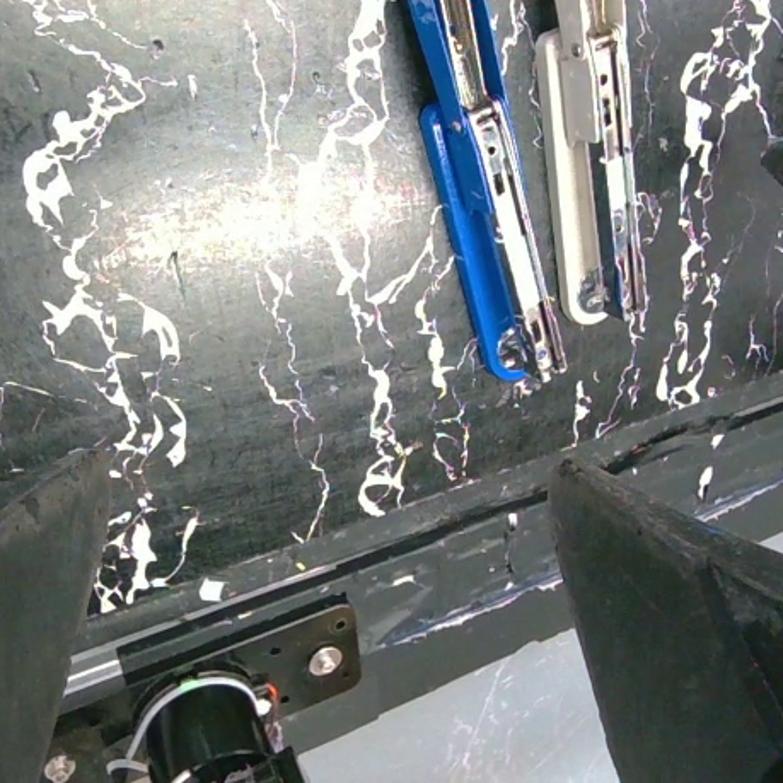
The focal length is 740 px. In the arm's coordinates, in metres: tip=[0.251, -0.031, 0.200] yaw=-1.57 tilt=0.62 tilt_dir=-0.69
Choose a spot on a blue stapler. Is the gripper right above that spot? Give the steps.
Blue stapler: at (464, 118)
Going straight down, the gripper lands at: (147, 258)
Offset right in the picture ~ 0.131 m
Offset up in the picture ~ 0.053 m
Picture right, in the arm's axes = (cos(yaw), sin(yaw)) = (cos(-1.57), sin(-1.57)) = (0.001, -1.000)
Picture up, in the arm's axes = (-sin(yaw), cos(yaw)) = (1.000, 0.001)
Move = offset right * picture right + offset up * picture up = 0.131 * (0.001, -1.000) + 0.053 * (1.000, 0.001) = (0.053, -0.131) m
Goal = tip + move = (0.251, -0.031) + (0.053, -0.131) = (0.304, -0.162) m
Length of the move = sqrt(0.053**2 + (-0.131)**2) = 0.141 m
Lined up (within 0.02 m)? 0.141 >= 0.02, so no
